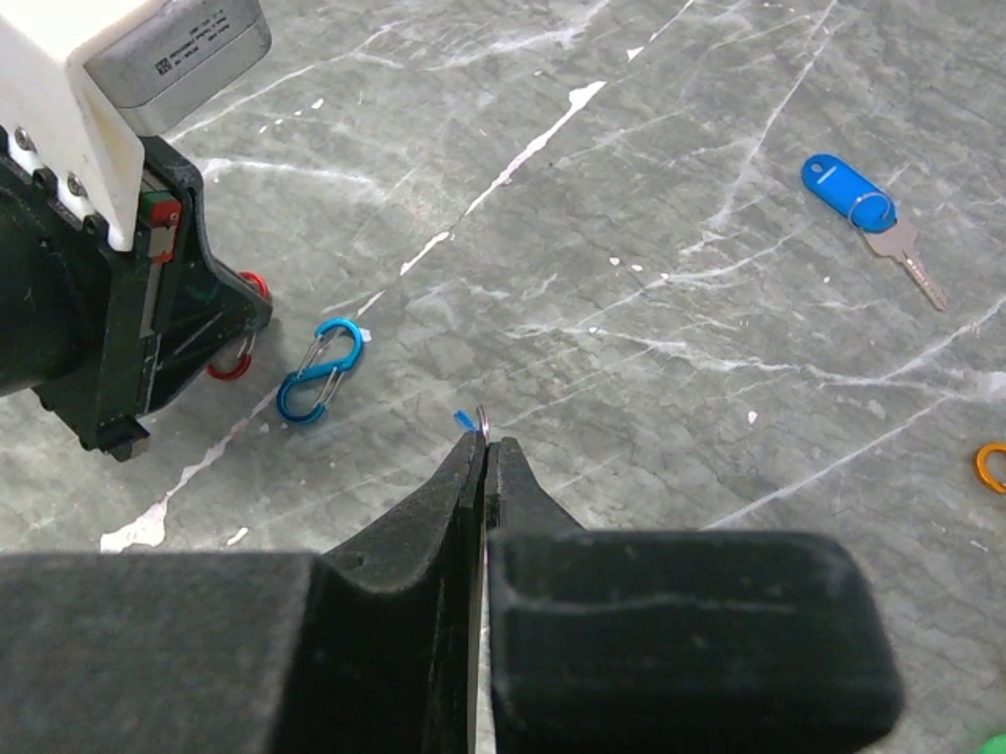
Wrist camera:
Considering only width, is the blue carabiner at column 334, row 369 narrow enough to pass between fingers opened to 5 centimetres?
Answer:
yes
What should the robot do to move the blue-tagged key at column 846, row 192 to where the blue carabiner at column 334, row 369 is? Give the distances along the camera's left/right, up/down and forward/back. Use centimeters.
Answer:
left 23.5 centimetres, down 8.3 centimetres and back 1.1 centimetres
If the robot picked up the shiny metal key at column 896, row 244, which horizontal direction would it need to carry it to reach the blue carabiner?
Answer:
left
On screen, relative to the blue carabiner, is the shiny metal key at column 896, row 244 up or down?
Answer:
up
